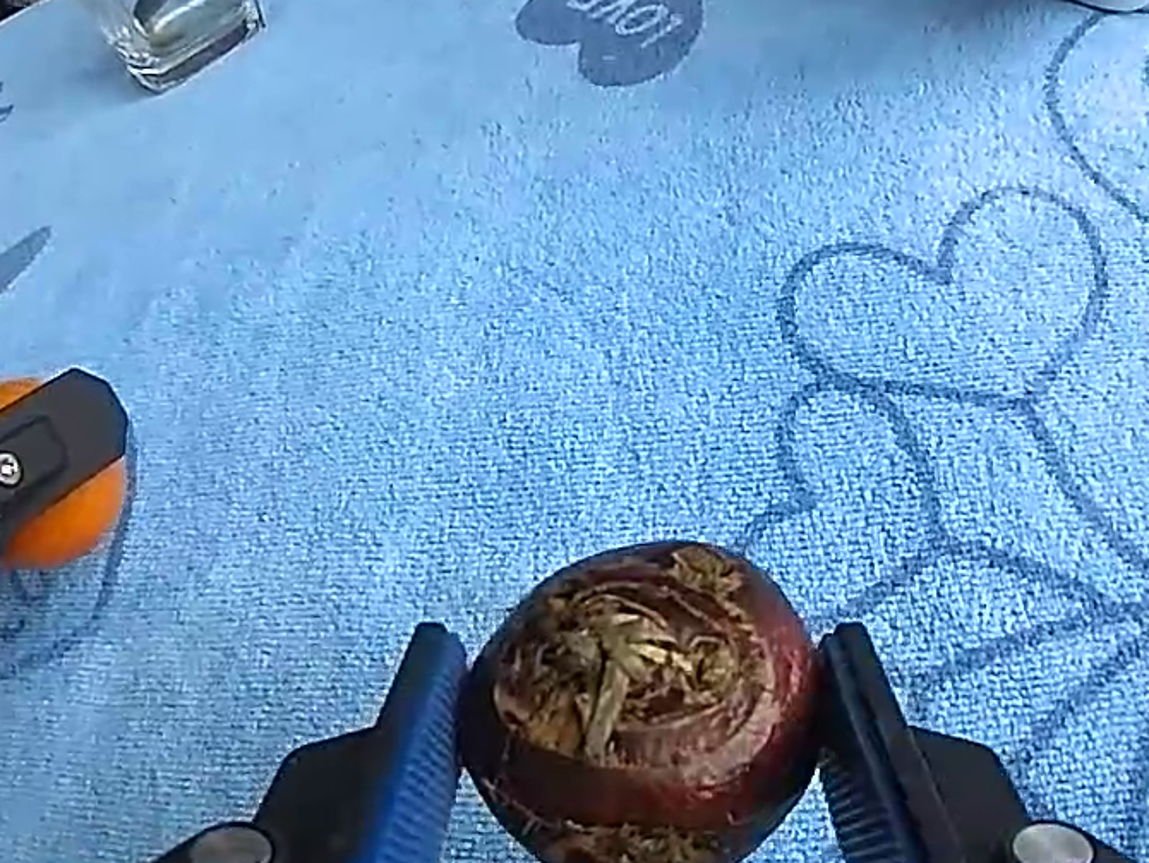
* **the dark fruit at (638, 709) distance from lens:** 10 centimeters
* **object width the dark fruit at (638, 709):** 4 centimeters
